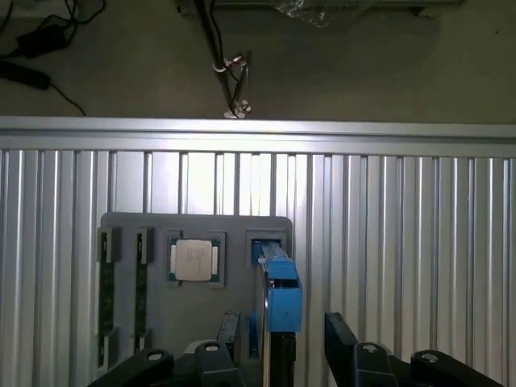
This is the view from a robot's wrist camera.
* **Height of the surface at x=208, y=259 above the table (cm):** 2.2
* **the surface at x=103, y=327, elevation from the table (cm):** 2.6
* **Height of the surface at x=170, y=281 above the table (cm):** 1.6
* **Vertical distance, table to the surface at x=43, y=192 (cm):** 0.0
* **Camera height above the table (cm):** 34.7
